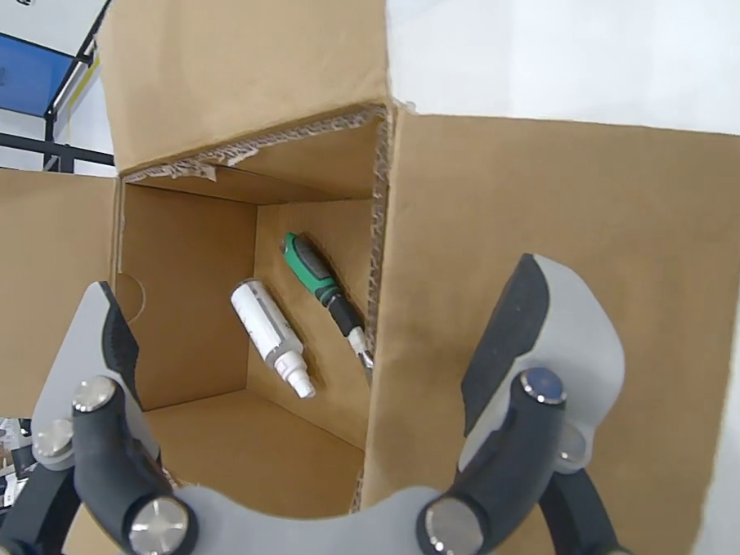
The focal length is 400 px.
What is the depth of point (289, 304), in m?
0.421
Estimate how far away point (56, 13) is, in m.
2.816
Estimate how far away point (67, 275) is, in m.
0.362
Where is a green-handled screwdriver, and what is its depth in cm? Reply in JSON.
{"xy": [302, 258], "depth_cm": 36.7}
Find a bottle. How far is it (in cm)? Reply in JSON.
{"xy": [274, 339], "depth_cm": 38.9}
